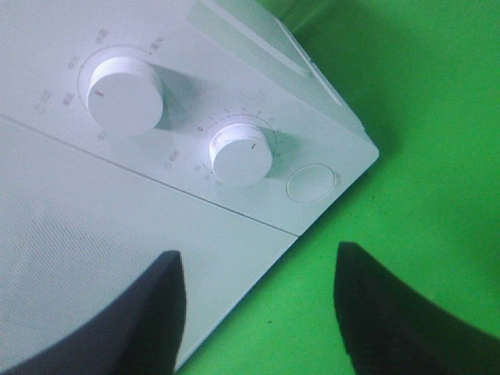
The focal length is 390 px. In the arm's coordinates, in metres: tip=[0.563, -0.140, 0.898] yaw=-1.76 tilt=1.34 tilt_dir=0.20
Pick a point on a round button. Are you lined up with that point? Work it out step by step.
Round button: pixel (310, 183)
Going straight down, the gripper lands at: (496, 354)
Error right in the image ≈ -0.051 m
Error up in the image ≈ 0.118 m
Image right, in the arm's axes = (cos(yaw), sin(yaw)) = (cos(-1.76), sin(-1.76)) = (-0.188, -0.982)
Image up, in the arm's axes = (-sin(yaw), cos(yaw)) = (0.982, -0.188)
Move = error right × image right + error up × image up = -0.051 × (-0.188, -0.982) + 0.118 × (0.982, -0.188) = (0.125, 0.028) m
Goal = tip + move = (0.563, -0.140) + (0.125, 0.028) = (0.688, -0.112) m
Distance to move = √(0.125² + 0.028²) = 0.128 m
Lined up (within 0.02 m)? 0.128 ≥ 0.02, so no
